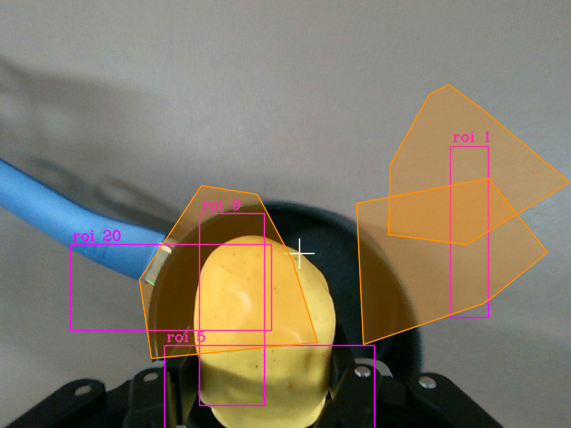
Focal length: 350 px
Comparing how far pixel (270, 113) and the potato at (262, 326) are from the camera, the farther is pixel (270, 113).
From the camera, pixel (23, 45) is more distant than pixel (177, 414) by 216 mm.
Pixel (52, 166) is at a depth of 337 mm.
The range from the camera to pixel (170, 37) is 297 mm.
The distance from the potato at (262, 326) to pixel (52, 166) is 322 mm.
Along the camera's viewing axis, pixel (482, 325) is 250 mm out.
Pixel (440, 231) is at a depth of 253 mm.
